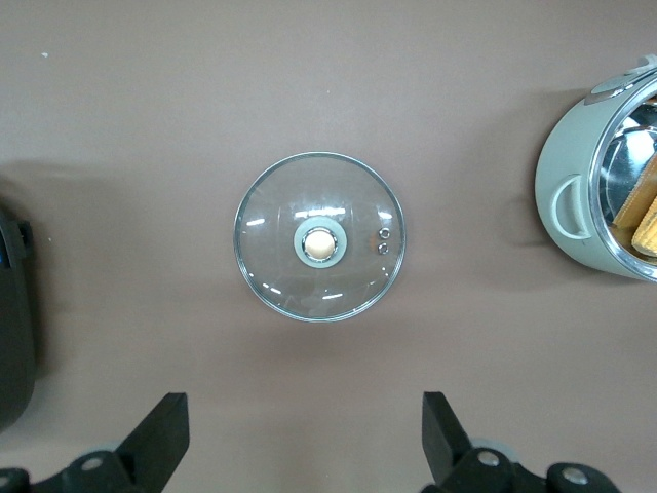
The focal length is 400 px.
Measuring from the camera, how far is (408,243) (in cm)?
56.5

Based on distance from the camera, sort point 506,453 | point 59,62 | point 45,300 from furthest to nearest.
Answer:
point 506,453 > point 45,300 > point 59,62

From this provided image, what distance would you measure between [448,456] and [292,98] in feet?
1.643

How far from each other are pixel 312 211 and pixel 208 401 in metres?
0.327

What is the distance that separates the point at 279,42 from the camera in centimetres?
52.1

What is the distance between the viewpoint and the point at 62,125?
535 mm

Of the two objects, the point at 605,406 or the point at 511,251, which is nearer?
the point at 511,251

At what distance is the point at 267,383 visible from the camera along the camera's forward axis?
59.5 centimetres

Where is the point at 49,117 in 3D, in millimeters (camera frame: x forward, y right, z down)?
(533, -381, -180)

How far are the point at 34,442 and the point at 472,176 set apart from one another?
766mm

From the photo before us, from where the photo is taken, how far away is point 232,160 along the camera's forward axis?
21.42 inches

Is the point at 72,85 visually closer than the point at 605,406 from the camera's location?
Yes

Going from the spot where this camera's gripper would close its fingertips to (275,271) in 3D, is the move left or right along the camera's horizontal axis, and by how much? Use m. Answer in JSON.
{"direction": "left", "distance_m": 0.070}

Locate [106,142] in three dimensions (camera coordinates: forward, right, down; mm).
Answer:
(539, -308, -148)

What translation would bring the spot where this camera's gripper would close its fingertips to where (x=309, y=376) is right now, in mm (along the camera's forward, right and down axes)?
(430, -23, 125)

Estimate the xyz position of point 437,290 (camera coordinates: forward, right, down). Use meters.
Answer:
(0.575, 0.153, 0.057)

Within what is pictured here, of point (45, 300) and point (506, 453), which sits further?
point (506, 453)

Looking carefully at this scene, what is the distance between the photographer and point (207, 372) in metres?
0.592

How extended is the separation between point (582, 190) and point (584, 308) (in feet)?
0.730

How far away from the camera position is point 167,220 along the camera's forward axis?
1.824 ft

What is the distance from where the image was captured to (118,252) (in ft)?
1.845

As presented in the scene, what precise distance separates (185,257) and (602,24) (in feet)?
2.112

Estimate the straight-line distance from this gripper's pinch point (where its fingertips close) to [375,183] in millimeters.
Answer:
422

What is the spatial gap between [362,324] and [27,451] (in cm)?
55.4

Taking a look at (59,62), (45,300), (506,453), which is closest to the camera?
(59,62)

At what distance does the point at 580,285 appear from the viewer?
57.5 centimetres

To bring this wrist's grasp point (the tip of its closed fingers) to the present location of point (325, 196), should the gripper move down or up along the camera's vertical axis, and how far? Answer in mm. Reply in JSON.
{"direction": "up", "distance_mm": 137}
